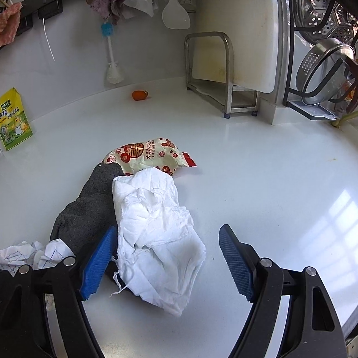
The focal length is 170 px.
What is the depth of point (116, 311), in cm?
10.4
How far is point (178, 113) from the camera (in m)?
0.32
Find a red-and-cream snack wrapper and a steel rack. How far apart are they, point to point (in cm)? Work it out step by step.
Red-and-cream snack wrapper: at (147, 157), depth ≈ 18.1 cm
Steel rack: at (229, 87), depth ≈ 24.0 cm
Offset in the image plane ≈ 19.0 cm
Depth offset = 24.0 - 18.1 = 5.9 cm
Total distance = sqrt(offset in the image plane^2 + depth offset^2) = sqrt(19.0^2 + 5.9^2) = 19.9 cm
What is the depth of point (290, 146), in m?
0.22
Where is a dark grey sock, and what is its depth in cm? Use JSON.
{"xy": [86, 204], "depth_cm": 12.4}
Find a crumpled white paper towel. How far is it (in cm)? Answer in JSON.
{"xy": [158, 231], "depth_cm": 11.7}
